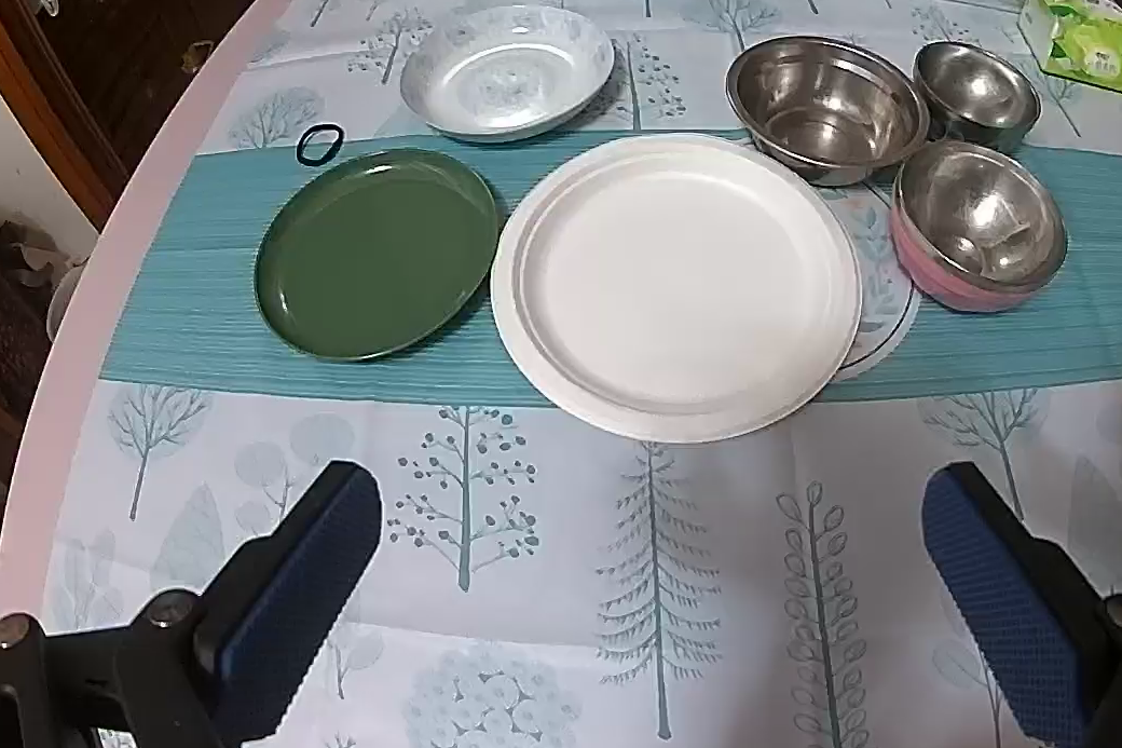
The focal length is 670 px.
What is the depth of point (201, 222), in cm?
44.6
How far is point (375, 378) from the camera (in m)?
0.373
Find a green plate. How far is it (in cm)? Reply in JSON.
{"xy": [383, 245], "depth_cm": 42.4}
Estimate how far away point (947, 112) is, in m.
0.444
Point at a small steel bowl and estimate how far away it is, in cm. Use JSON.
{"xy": [826, 108], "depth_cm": 50.2}
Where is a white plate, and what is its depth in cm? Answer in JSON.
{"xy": [671, 284], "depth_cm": 41.4}
